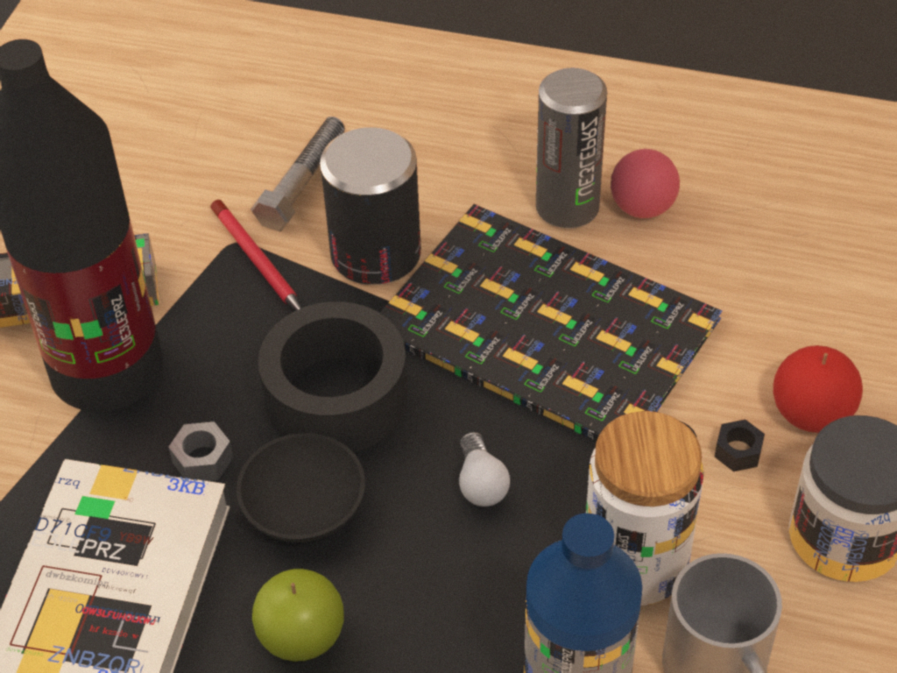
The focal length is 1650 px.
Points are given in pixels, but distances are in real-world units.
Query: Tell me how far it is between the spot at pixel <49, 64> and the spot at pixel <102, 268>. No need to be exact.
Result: 44 cm
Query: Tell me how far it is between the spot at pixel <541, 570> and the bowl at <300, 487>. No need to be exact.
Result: 27 cm
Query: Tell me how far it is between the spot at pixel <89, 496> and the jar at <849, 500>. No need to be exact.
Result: 52 cm
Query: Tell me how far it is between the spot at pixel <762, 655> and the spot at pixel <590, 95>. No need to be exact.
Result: 46 cm
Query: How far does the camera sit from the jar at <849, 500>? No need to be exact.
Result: 107 cm
